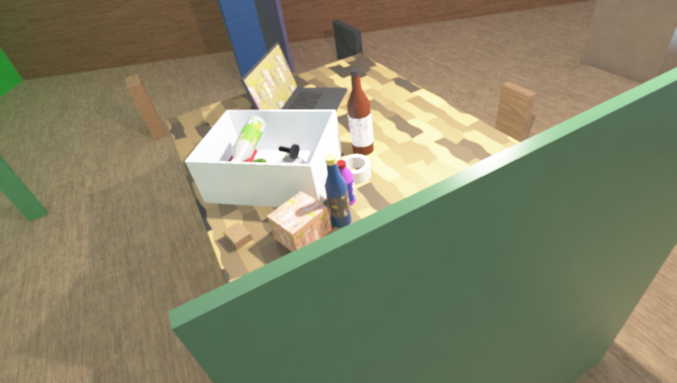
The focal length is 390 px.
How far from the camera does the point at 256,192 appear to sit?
120.7 centimetres

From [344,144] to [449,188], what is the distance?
104.9 cm

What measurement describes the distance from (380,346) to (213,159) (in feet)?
3.215

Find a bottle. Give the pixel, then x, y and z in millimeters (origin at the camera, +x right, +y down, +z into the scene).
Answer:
(336, 193), at (-5, 5, 1041)

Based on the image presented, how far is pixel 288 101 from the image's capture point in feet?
5.680

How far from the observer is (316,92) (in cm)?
175.7

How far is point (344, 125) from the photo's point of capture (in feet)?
5.059

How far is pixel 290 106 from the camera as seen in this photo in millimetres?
1696

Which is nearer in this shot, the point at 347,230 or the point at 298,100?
the point at 347,230

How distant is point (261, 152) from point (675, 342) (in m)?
1.658

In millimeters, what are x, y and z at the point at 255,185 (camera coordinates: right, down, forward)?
(-252, -18, 1187)

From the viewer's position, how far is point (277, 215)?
1.063 metres

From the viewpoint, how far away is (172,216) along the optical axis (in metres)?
2.326

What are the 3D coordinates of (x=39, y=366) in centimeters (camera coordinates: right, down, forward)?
(-128.5, 75.3, 168.9)

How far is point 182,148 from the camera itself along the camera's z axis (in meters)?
1.576

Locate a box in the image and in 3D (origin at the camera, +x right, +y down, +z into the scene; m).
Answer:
(238, 235), at (-0.285, 0.126, 1.117)

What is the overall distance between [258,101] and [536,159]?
4.067 ft

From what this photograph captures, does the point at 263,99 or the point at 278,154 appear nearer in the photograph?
the point at 278,154

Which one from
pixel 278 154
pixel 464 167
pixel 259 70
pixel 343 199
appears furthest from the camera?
pixel 259 70
